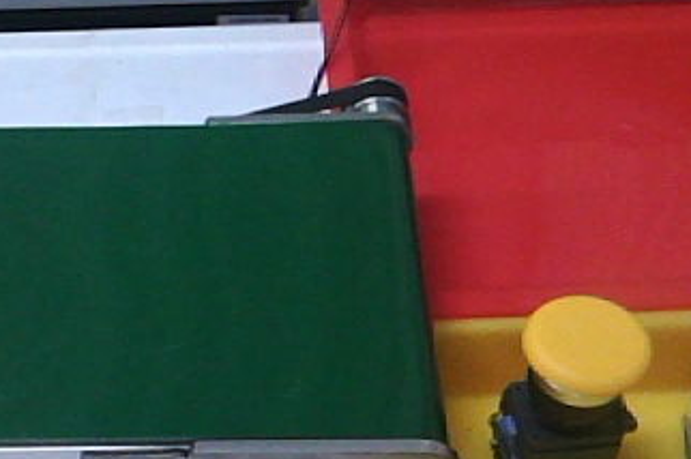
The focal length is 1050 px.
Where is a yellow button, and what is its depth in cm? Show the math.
Location: (586, 346)
Edge pixels: (549, 302), (624, 391)
Apparent size = √((624 − 549)² + (391 − 302)²) = 116 px
Real size ≈ 3.6 cm
Depth = focal length × real size ÷ apparent size = 1050 × 3.6 ÷ 116 = 32.6 cm
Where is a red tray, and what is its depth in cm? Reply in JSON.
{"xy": [668, 121], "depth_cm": 50.3}
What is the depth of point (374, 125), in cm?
40.1
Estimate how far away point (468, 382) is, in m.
0.404
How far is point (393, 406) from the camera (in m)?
0.320
